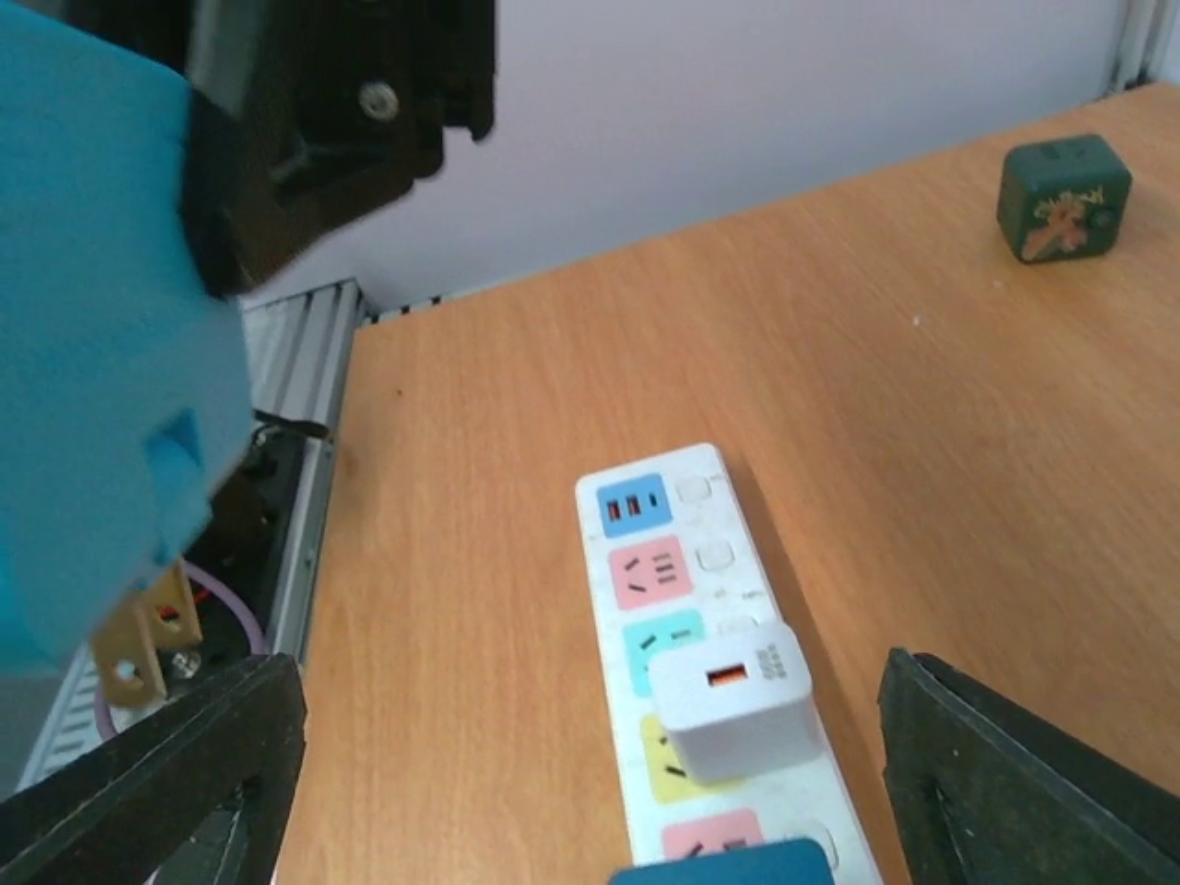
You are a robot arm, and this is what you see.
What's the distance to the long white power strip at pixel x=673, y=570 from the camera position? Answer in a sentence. The distance from the camera to the long white power strip at pixel x=673, y=570 is 0.329 meters.
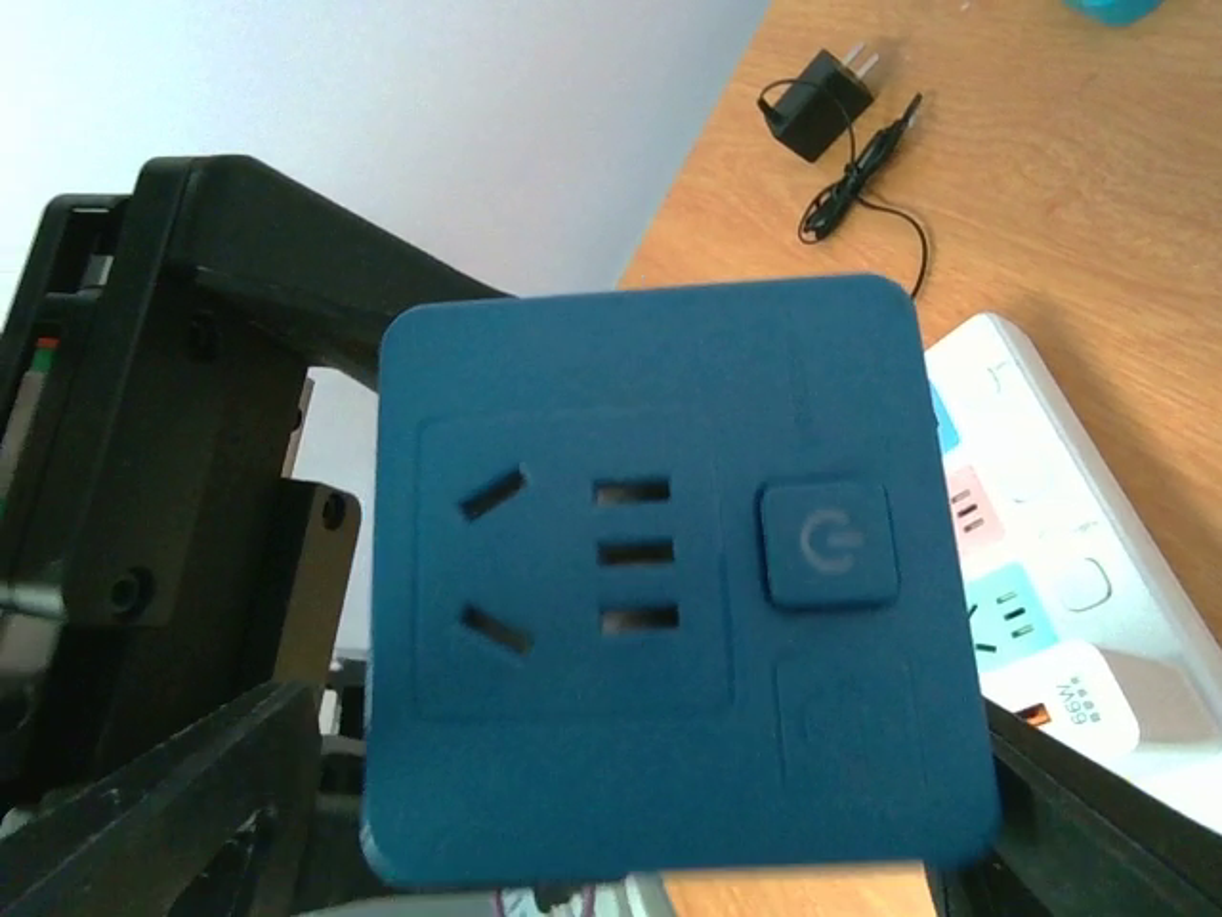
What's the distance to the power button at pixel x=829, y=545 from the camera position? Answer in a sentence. The distance from the camera to the power button at pixel x=829, y=545 is 0.071 meters.
